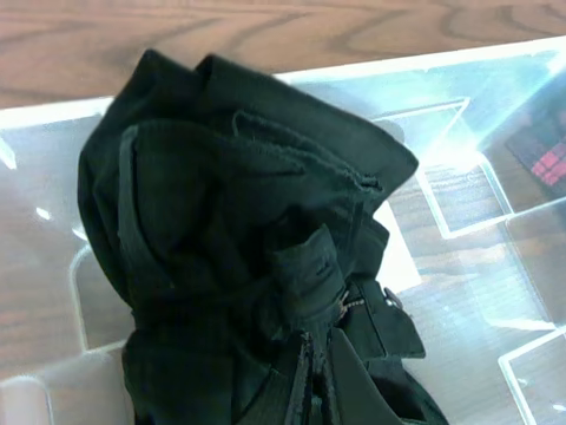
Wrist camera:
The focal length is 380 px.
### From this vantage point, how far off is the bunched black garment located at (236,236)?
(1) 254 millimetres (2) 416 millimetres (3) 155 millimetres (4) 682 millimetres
3

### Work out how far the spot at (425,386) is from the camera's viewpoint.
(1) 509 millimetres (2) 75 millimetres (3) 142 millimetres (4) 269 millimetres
4

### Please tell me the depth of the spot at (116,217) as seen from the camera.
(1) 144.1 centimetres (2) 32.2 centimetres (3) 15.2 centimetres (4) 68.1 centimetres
3

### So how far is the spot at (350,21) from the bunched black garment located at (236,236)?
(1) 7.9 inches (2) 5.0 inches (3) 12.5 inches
3

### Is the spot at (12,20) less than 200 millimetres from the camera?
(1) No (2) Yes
1

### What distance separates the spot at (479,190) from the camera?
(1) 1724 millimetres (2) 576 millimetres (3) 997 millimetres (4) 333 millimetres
4

